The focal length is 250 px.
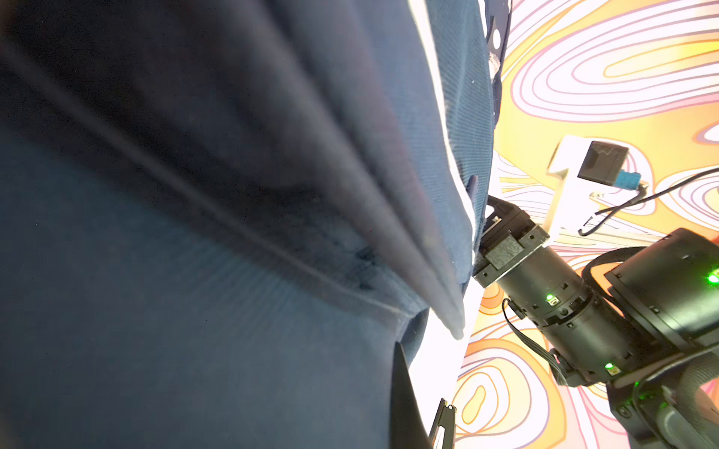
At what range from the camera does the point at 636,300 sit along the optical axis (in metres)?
0.191

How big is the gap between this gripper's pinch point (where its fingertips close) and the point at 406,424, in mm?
38

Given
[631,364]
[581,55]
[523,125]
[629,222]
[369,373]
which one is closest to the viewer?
[369,373]

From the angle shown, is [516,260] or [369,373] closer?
[369,373]

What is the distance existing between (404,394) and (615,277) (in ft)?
0.799

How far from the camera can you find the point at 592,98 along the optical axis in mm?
459

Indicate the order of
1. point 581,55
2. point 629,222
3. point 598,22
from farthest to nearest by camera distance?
point 629,222
point 581,55
point 598,22

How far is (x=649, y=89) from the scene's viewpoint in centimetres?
41.2

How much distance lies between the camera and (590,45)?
40.0 cm

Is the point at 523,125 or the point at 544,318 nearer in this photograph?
the point at 544,318

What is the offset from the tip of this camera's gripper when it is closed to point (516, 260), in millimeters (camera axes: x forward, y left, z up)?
(118, -133, 19)

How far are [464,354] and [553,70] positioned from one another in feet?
2.038

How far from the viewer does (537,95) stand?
1.634ft

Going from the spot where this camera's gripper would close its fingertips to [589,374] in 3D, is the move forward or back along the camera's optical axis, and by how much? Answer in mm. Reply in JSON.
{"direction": "forward", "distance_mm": 115}

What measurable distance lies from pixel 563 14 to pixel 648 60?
0.147 meters

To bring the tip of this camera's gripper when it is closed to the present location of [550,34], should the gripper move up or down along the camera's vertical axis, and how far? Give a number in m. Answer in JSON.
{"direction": "up", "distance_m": 0.339}

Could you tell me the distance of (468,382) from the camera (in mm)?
687

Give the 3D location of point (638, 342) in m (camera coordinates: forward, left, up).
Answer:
(0.197, -0.220, -0.089)

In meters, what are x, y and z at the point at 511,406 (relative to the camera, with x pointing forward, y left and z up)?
(0.616, -0.374, -0.425)

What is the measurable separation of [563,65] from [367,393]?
0.595m

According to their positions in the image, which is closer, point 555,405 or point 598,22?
point 598,22

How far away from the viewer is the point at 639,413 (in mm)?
178

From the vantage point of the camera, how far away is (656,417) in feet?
0.570

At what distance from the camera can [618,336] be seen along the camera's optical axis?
201 millimetres

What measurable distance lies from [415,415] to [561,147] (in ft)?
0.813

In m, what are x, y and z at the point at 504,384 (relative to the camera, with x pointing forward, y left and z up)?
(0.644, -0.372, -0.392)

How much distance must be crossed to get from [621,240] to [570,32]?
0.558 meters
